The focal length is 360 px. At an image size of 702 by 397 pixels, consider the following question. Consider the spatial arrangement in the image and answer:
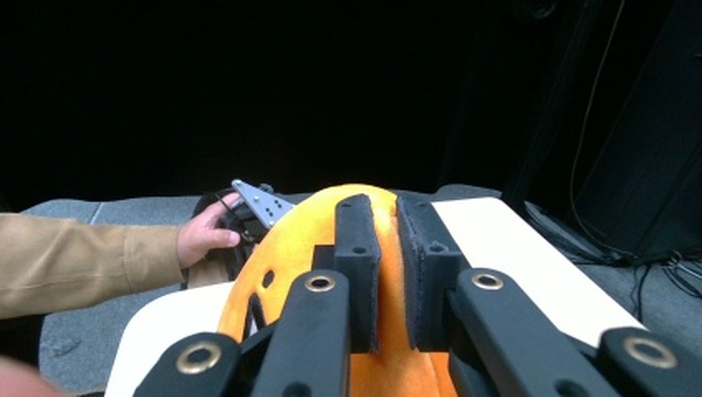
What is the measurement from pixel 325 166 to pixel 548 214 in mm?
1174

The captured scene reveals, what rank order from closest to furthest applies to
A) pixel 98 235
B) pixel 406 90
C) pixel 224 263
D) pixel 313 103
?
pixel 98 235, pixel 224 263, pixel 313 103, pixel 406 90

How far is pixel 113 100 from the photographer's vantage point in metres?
1.048

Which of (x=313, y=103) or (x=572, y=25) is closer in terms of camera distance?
(x=313, y=103)

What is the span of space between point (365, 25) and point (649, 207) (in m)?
1.321

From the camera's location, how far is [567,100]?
1524 millimetres

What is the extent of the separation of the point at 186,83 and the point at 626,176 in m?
1.698

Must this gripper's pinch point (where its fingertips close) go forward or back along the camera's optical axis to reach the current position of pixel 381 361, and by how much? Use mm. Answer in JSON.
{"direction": "back", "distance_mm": 25}

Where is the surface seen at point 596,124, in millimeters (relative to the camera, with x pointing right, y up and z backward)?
(1048, 312, -1520)

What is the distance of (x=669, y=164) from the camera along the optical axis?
1341 millimetres

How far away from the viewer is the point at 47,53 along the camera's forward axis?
949mm

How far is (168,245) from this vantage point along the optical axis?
44.3 cm

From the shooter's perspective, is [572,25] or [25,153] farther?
[572,25]

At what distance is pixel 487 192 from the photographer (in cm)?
180.3

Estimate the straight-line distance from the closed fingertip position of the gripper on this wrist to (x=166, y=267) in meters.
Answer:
0.415

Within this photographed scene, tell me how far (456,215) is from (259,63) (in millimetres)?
786

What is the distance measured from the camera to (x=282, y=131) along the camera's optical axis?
125.2cm

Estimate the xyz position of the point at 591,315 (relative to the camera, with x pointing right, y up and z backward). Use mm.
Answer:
(343, -166, -507)

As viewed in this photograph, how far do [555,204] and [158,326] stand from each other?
6.054ft

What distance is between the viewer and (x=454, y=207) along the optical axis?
71.3 cm

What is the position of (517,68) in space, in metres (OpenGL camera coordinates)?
(0.667, 0.518, -1.430)

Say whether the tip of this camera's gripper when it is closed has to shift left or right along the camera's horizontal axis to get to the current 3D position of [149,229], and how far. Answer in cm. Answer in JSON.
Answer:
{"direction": "left", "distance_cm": 26.4}

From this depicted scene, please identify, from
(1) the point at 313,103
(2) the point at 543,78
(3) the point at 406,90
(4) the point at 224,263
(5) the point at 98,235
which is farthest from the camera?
(2) the point at 543,78

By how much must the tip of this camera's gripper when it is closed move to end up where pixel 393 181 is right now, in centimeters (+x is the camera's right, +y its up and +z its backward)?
(17.1, 7.8, -140.6)

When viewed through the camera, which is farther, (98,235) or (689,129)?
(689,129)

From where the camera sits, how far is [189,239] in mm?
440

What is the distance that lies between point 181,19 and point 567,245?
5.846ft
